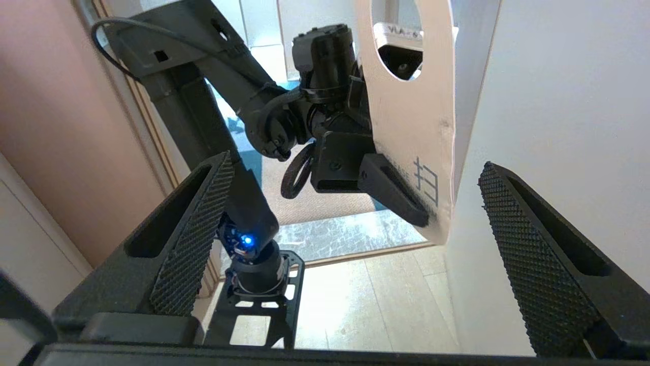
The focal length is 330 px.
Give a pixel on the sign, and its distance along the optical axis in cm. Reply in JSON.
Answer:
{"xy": [412, 127], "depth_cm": 18.6}

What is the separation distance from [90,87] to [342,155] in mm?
643

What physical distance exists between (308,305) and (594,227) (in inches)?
36.89

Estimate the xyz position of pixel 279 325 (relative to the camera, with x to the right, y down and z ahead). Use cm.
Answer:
(-8.2, 23.8, 55.6)

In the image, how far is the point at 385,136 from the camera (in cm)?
22.4

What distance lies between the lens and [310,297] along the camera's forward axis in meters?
1.20

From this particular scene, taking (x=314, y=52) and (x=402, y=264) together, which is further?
(x=402, y=264)

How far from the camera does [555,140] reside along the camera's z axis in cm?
52.5

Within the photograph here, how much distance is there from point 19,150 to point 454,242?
120.7 cm

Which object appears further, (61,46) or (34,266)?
(34,266)

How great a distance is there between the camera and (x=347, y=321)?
1.12m

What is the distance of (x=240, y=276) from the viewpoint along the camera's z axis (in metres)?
0.57

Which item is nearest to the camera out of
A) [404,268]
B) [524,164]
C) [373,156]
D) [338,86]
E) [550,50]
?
[373,156]

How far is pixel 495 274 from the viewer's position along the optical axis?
767mm

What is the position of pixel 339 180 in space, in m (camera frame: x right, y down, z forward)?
(0.010, -0.004, 0.279)

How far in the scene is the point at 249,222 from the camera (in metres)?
0.51

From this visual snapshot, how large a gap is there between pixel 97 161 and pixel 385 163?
77.8 cm

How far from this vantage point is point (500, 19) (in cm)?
71.6
